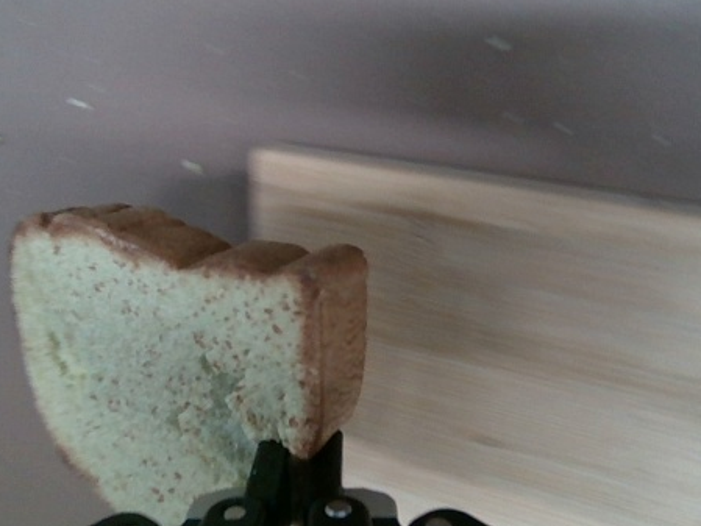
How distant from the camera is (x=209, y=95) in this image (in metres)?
0.25

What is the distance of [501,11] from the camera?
0.636 ft

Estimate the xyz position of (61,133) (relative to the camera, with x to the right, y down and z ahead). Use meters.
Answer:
(-0.138, -0.062, 0.283)

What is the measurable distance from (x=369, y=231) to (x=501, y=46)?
8.1 cm

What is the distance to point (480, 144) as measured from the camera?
21.3 centimetres

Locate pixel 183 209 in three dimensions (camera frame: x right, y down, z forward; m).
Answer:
(-0.076, -0.024, 0.273)

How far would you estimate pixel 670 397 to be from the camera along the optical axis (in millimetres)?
212

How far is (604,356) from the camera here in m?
0.21

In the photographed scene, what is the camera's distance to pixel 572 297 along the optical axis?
21.1cm

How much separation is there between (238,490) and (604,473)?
0.16 m

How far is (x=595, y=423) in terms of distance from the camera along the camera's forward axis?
0.744 ft

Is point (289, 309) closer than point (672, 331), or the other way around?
point (289, 309)

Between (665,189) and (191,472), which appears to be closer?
(191,472)

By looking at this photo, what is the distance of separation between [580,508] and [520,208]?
12.6 cm

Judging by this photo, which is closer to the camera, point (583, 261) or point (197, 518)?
point (197, 518)

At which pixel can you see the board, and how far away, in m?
(542, 378), 0.228 m

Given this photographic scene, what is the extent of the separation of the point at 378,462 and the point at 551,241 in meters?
0.13

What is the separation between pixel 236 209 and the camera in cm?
26.2
